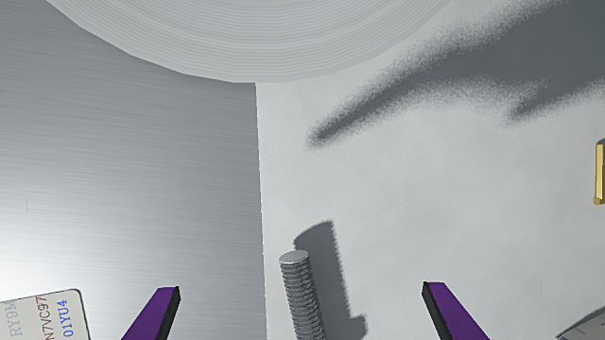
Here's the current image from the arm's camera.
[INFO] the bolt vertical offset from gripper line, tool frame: 0.04 m down
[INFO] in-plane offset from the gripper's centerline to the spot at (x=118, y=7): 0.08 m to the left and 0.09 m up
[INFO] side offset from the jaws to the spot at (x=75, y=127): 0.11 m to the left
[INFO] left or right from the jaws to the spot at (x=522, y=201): right
